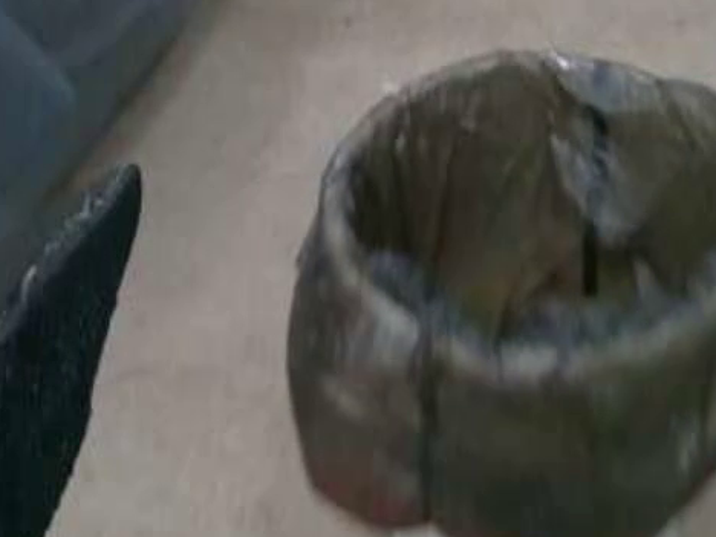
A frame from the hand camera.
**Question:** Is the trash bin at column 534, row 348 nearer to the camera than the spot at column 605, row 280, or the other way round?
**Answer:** the trash bin at column 534, row 348

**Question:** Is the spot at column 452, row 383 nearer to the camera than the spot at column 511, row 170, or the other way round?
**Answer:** the spot at column 452, row 383

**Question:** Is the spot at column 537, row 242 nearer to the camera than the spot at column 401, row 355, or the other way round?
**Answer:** the spot at column 401, row 355

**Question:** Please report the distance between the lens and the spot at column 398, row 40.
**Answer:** about 46.5 in

